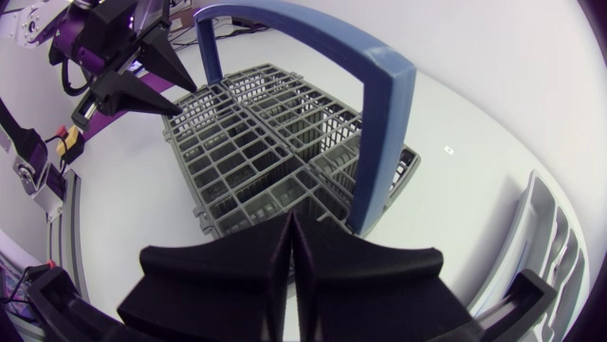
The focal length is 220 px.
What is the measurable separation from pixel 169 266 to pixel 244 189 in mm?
102

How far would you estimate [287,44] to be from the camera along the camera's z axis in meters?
0.65

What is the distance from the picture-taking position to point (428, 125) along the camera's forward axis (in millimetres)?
351

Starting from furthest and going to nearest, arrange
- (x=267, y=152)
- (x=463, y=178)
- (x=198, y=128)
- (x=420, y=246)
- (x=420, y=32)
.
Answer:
(x=420, y=32), (x=463, y=178), (x=420, y=246), (x=198, y=128), (x=267, y=152)

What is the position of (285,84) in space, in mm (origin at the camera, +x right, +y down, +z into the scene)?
(-10, -80, 217)

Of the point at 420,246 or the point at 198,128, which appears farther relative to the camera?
the point at 420,246

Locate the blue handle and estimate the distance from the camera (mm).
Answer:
(380, 95), 63 mm

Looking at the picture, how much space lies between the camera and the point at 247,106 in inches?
7.50

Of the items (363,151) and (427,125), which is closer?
(363,151)

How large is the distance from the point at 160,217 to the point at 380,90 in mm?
297

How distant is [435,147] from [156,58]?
1.392ft

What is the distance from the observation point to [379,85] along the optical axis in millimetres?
61

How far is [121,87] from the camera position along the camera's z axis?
139 millimetres

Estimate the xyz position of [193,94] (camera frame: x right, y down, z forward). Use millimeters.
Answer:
(-110, -71, 209)

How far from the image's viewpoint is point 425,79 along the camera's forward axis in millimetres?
481

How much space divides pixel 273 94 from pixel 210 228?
0.14 metres

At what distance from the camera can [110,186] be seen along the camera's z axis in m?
0.28

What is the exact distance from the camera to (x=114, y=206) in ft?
0.83
